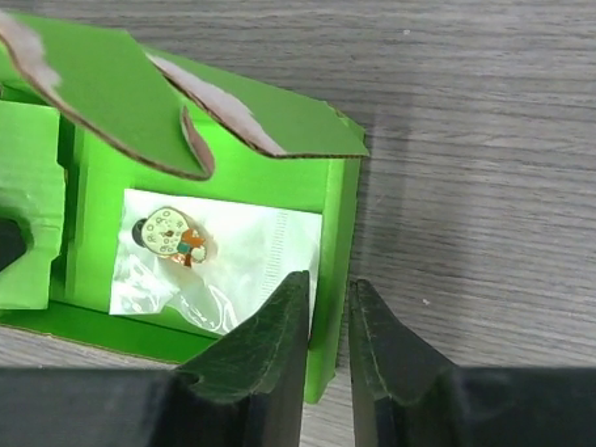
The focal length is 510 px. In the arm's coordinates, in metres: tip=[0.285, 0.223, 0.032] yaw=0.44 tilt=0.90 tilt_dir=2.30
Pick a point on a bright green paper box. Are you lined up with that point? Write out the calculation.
Bright green paper box: pixel (96, 116)
Going straight down, the gripper lands at: (326, 289)
Gap right in the picture: about -0.011 m
Gap up in the picture: about 0.037 m
Picture right, in the arm's axes = (cos(yaw), sin(yaw)) = (cos(0.44), sin(0.44)) = (0.905, 0.426)
Picture up, in the arm's axes = (-sin(yaw), cos(yaw)) = (-0.426, 0.905)
Move = gap right * picture right + gap up * picture up = -0.011 * (0.905, 0.426) + 0.037 * (-0.426, 0.905) = (-0.026, 0.029) m
Target = tip + move = (0.285, 0.223) + (-0.026, 0.029) = (0.259, 0.252) m
Distance to move = sqrt((-0.026)^2 + 0.029^2) = 0.039 m
Lined up (within 0.02 m)? 0.039 >= 0.02, so no
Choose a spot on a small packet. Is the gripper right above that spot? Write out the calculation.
Small packet: pixel (207, 260)
Going straight down, the gripper lands at: (326, 289)
Gap right in the picture: about -0.046 m
Gap up in the picture: about 0.006 m
Picture right, in the arm's axes = (cos(yaw), sin(yaw)) = (cos(0.44), sin(0.44)) = (0.905, 0.426)
Picture up, in the arm's axes = (-sin(yaw), cos(yaw)) = (-0.426, 0.905)
Move = gap right * picture right + gap up * picture up = -0.046 * (0.905, 0.426) + 0.006 * (-0.426, 0.905) = (-0.044, -0.014) m
Target = tip + move = (0.285, 0.223) + (-0.044, -0.014) = (0.241, 0.209) m
Distance to move = sqrt((-0.044)^2 + (-0.014)^2) = 0.046 m
Lined up (within 0.02 m)? 0.046 >= 0.02, so no
